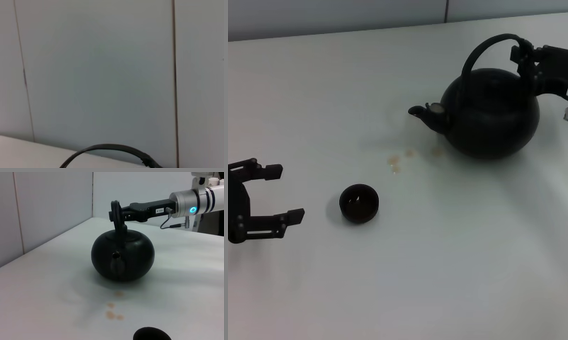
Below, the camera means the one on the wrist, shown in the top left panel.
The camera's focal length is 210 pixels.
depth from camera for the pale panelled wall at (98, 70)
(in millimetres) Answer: Depth: 457 mm.
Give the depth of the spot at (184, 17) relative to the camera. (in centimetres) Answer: 35.5 cm or so.
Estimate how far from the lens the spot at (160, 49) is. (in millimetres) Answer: Maybe 386 mm.
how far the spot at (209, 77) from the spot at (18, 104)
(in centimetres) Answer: 49.3 cm or so.
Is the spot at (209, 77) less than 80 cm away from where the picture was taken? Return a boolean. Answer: True
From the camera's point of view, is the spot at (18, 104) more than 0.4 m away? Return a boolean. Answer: True
